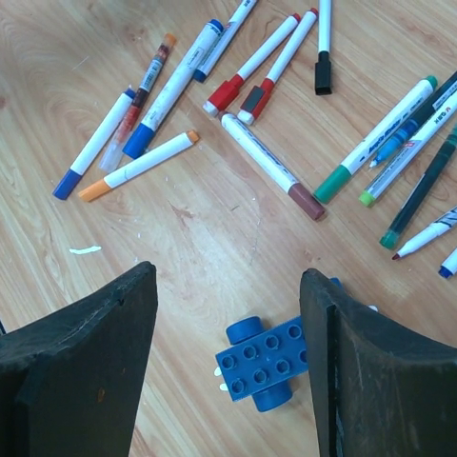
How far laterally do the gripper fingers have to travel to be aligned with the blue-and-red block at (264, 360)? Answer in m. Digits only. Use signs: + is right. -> 0.019
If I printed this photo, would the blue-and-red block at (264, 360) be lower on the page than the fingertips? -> yes
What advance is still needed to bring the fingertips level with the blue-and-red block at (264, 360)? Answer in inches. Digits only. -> 0.7
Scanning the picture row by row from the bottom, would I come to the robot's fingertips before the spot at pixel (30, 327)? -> no
